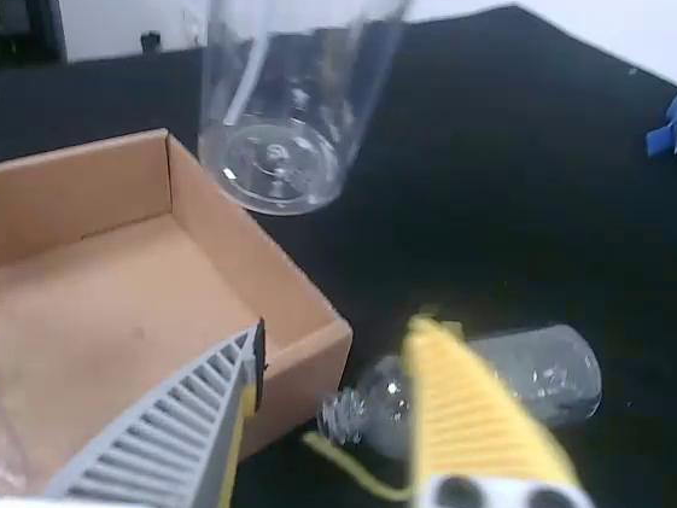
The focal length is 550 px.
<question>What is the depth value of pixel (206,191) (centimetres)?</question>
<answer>About 26.8cm.</answer>
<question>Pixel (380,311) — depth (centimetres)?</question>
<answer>About 28.2cm.</answer>
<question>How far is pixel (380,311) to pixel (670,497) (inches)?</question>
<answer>About 5.7in.</answer>
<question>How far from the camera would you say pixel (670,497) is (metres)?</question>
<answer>About 0.238m.</answer>
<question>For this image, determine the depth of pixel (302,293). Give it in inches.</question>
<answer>About 9.1in.</answer>
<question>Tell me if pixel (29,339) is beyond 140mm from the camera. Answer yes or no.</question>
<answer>Yes.</answer>
